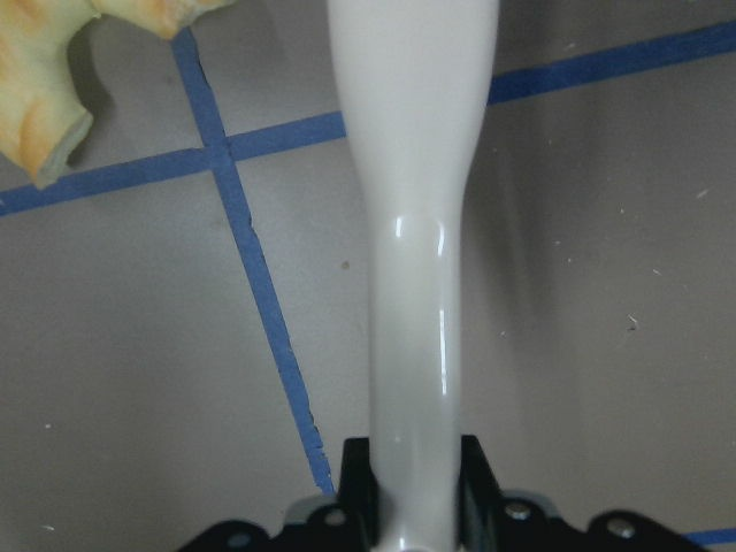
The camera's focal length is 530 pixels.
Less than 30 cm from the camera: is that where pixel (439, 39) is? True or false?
True

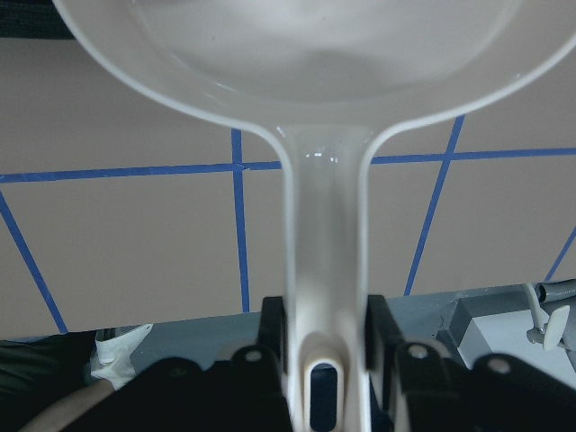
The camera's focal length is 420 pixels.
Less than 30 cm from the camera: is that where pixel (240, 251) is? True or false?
False

